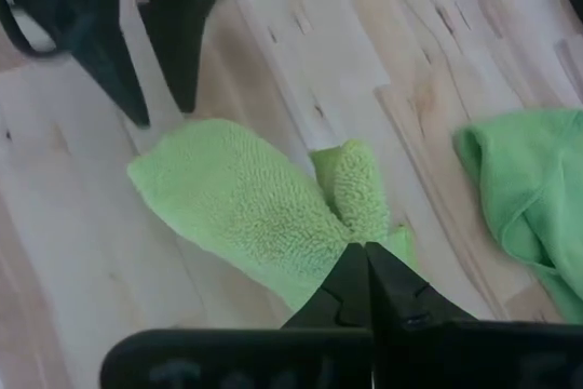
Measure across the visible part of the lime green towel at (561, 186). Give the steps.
Physical size ≈ 18.0 cm
Edges: (561, 110), (561, 310)
Size in the image = 310 - 110 = 200 px
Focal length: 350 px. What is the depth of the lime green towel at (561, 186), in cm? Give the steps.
Depth = focal length × physical size / size in the image = 350 × 18.0 / 200 = 31.5 cm
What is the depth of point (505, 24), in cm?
34.4
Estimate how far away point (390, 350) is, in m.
0.072
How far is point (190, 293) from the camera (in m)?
0.257
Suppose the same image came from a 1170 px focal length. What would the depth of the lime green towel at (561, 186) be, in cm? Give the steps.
Depth = focal length × physical size / size in the image = 1170 × 18.0 / 200 = 105.3 cm
